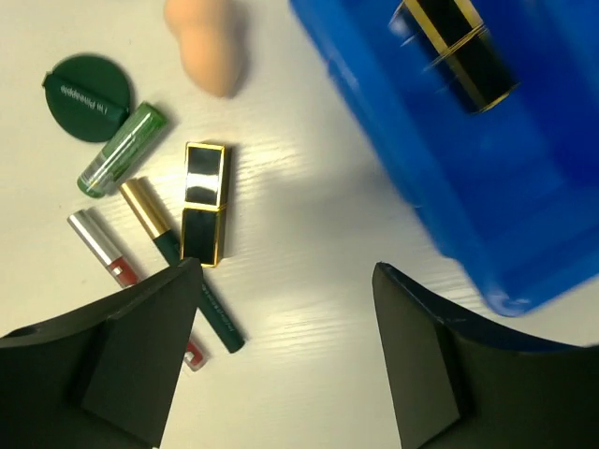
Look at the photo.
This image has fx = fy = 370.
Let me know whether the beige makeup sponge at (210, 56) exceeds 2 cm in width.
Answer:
yep
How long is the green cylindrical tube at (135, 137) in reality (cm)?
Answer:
6.8
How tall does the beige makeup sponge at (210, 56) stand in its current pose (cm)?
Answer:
3.1
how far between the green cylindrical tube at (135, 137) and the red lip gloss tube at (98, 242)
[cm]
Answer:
7.4
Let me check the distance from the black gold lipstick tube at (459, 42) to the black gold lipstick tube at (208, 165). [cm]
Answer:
14.9
